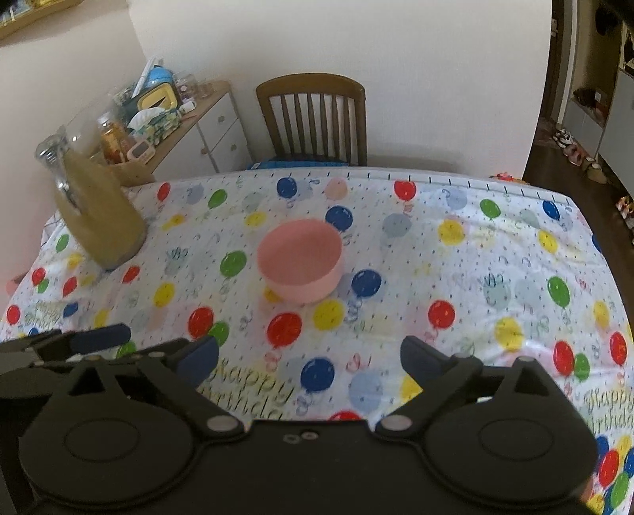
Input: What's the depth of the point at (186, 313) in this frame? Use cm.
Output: 40.7 centimeters.
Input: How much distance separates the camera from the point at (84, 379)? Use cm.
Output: 6.4 centimeters.
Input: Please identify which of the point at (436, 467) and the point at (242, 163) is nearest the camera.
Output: The point at (436, 467).
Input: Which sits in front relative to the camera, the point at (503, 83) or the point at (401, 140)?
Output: The point at (503, 83).
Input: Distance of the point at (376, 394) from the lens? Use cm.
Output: 30.1 centimeters.
